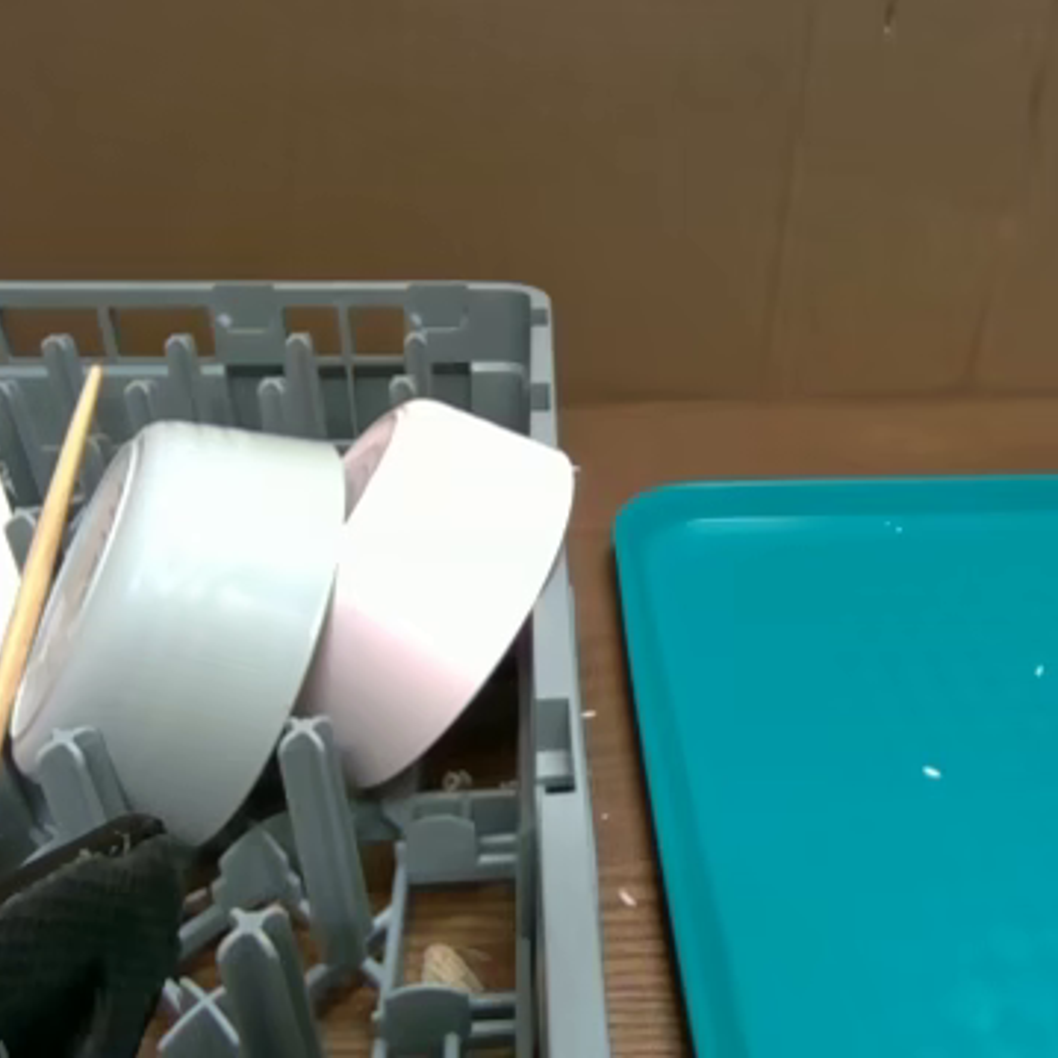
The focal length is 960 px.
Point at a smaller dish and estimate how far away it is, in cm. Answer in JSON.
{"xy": [184, 614], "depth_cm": 22.0}
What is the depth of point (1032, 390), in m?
0.659
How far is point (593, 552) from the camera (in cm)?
46.3
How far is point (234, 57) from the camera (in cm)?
49.9
